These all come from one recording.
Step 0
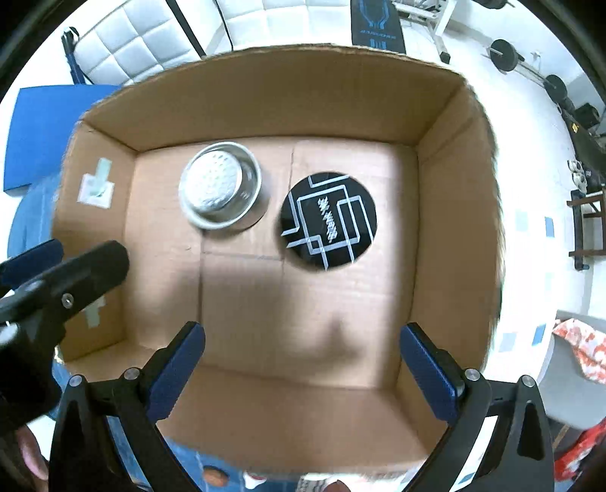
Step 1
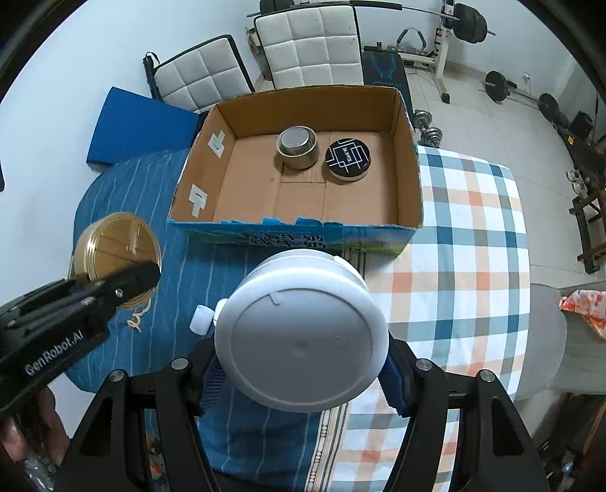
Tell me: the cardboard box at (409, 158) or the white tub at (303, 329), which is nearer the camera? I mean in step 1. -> In the comparison between the cardboard box at (409, 158) and the white tub at (303, 329), the closer to the camera is the white tub.
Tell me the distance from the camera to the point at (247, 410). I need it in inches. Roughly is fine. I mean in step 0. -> The distance between the lens and the point at (247, 410) is 6 in.
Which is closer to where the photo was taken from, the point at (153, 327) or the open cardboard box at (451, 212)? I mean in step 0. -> When the point at (153, 327) and the open cardboard box at (451, 212) are compared by distance to the camera, the closer is the open cardboard box at (451, 212).
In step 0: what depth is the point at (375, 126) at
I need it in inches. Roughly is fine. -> Seen from the camera, the point at (375, 126) lies at a depth of 7 in.
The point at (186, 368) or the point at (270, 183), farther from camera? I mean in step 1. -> Measured from the camera, the farther of the point at (186, 368) and the point at (270, 183) is the point at (270, 183).
